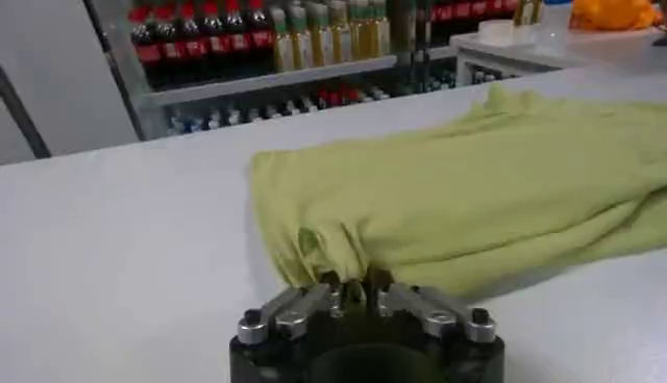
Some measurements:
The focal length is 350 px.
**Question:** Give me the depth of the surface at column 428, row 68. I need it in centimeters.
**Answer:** 123.5

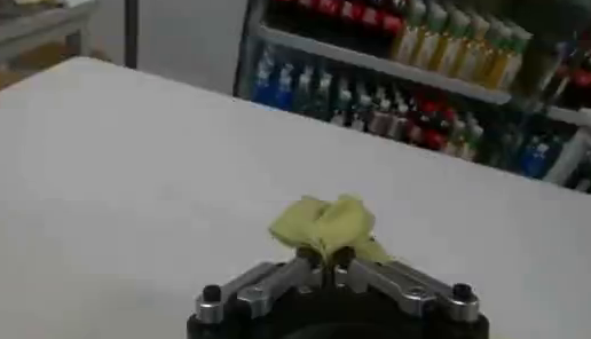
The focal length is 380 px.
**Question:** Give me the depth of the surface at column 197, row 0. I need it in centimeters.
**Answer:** 174.0

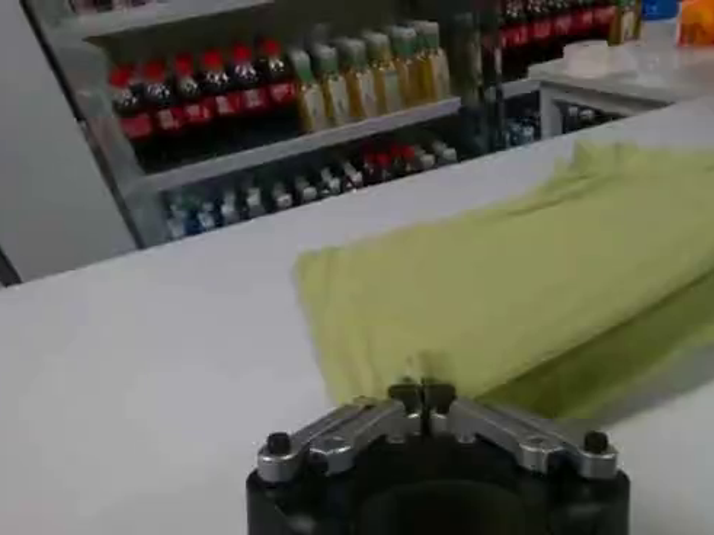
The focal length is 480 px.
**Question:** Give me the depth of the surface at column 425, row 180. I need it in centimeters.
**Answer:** 63.0

